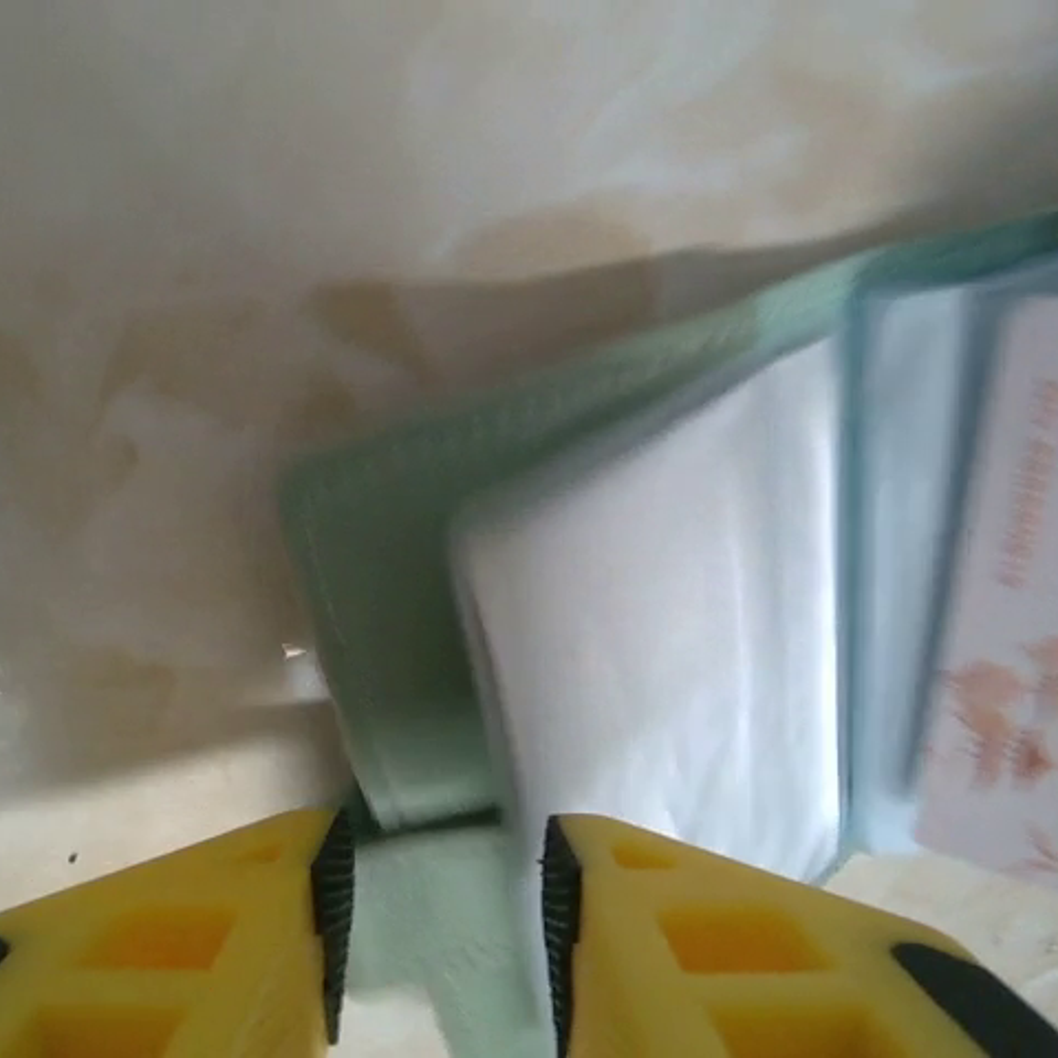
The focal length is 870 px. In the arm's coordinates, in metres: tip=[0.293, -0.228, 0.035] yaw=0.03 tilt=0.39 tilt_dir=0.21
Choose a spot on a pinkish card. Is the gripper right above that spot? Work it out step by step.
Pinkish card: at (1041, 781)
Where the gripper would land: (392, 752)
Error right in the picture ≈ 0.073 m
Error up in the picture ≈ -0.001 m
Picture right, in the arm's axes = (cos(yaw), sin(yaw)) = (cos(0.03), sin(0.03)) = (1.000, 0.030)
Picture up, in the arm's axes = (-sin(yaw), cos(yaw)) = (-0.030, 1.000)
Move = error right × picture right + error up × picture up = 0.073 × (1.000, 0.030) + (-0.001) × (-0.030, 1.000) = (0.073, 0.001) m
Goal = tip + move = (0.293, -0.228) + (0.073, 0.001) = (0.366, -0.227) m
Length of the move = √(0.073² + 0.001²) = 0.073 m
Lined up (within 0.02 m)? 0.073 ≥ 0.02, so no
